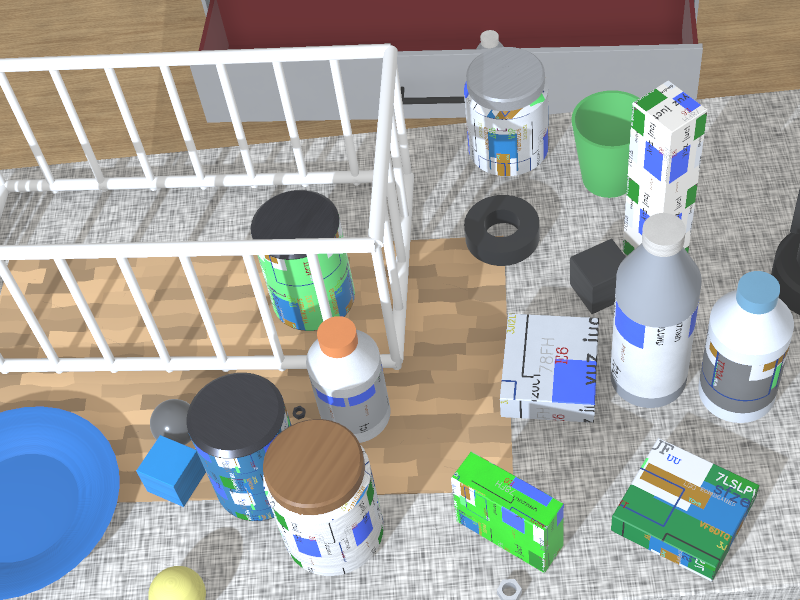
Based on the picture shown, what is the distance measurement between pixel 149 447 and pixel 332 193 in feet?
1.002

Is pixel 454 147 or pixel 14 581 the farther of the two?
pixel 454 147

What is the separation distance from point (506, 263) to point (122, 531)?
0.402 meters

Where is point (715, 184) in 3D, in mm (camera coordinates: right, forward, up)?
(290, 1177, 106)

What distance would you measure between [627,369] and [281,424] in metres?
0.279

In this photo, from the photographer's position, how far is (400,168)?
3.670 ft

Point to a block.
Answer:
(596, 275)

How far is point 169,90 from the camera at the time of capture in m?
1.128

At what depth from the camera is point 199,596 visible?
954mm

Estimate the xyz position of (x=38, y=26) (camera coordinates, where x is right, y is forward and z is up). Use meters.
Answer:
(-0.757, 2.683, 0.573)

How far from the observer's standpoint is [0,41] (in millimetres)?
2666

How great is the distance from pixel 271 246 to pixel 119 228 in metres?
0.308

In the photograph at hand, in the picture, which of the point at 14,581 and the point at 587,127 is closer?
the point at 14,581

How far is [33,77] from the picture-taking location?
2591 millimetres

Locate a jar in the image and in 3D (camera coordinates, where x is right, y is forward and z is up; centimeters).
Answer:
(323, 497), at (-5.3, 89.5, -13.8)

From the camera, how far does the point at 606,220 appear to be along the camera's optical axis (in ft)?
3.821

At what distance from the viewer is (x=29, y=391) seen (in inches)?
43.82

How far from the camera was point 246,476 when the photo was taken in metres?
0.954

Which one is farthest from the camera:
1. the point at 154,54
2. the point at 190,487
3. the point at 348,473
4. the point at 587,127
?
the point at 587,127
